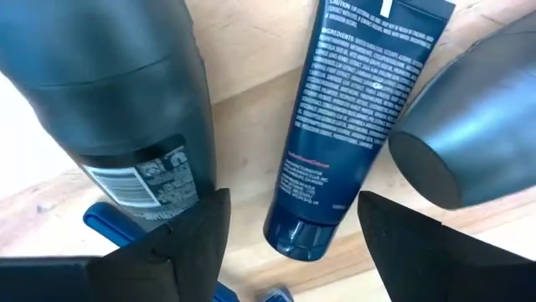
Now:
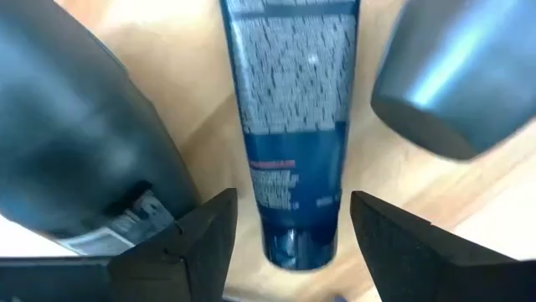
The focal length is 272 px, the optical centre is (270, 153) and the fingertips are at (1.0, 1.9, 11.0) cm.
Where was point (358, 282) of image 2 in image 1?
[304, 280]
